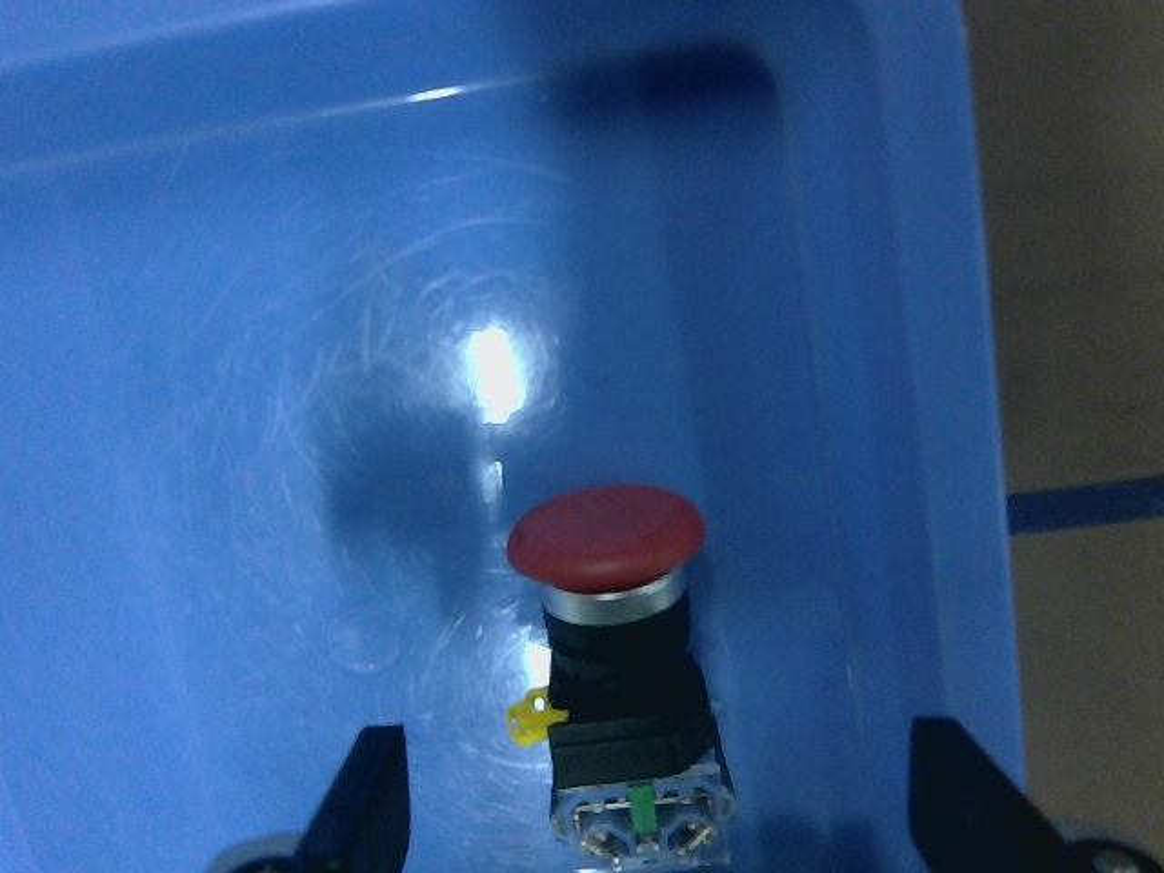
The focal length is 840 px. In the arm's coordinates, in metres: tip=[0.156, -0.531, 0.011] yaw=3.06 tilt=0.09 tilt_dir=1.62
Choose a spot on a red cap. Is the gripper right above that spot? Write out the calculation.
Red cap: pixel (612, 537)
Where the gripper would land: (652, 742)
Offset right in the picture ≈ -0.007 m
Offset up in the picture ≈ 0.038 m
Picture right, in the arm's axes = (cos(yaw), sin(yaw)) = (cos(3.06), sin(3.06)) = (-0.997, 0.082)
Picture up, in the arm's axes = (-sin(yaw), cos(yaw)) = (-0.082, -0.997)
Move = offset right * picture right + offset up * picture up = -0.007 * (-0.997, 0.082) + 0.038 * (-0.082, -0.997) = (0.004, -0.038) m
New position = tip + move = (0.156, -0.531) + (0.004, -0.038) = (0.160, -0.569) m
Distance to move = sqrt(0.004^2 + (-0.038)^2) = 0.038 m
Lined up (within 0.02 m)? 0.038 >= 0.02, so no
